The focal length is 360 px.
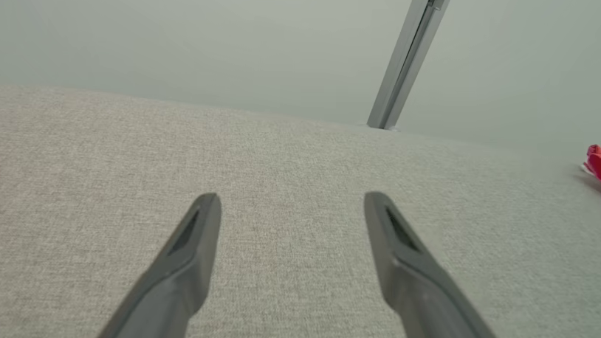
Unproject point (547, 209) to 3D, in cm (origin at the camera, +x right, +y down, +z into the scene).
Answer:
(21.0, 3.5, 31.0)

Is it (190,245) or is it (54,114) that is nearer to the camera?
(190,245)

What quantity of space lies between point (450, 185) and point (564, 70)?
61.5cm

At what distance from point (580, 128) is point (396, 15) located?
1.754 ft

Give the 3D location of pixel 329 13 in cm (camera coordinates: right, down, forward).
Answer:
(4.7, -25.3, 58.6)

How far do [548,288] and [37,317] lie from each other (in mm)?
268

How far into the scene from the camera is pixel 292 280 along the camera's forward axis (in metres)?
0.185

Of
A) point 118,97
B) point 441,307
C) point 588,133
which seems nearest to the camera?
point 441,307

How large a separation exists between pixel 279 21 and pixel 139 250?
0.489 meters

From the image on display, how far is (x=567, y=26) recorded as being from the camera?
26.12 inches

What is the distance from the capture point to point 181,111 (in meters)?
0.339

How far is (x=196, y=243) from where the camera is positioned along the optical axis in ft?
0.285

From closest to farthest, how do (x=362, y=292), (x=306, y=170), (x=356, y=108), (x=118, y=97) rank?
(x=362, y=292), (x=306, y=170), (x=118, y=97), (x=356, y=108)

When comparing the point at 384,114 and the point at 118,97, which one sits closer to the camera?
the point at 118,97

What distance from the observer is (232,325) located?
159 mm

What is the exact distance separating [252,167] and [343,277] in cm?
11.0

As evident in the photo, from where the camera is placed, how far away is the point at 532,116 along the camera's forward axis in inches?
30.50

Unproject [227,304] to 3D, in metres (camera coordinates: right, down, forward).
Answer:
(-0.033, 0.061, 0.166)

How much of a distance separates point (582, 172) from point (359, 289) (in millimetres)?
400

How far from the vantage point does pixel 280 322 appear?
0.165 m

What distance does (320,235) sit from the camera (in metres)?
0.217

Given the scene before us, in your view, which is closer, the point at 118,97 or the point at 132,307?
the point at 132,307

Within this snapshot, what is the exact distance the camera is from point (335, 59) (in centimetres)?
63.3
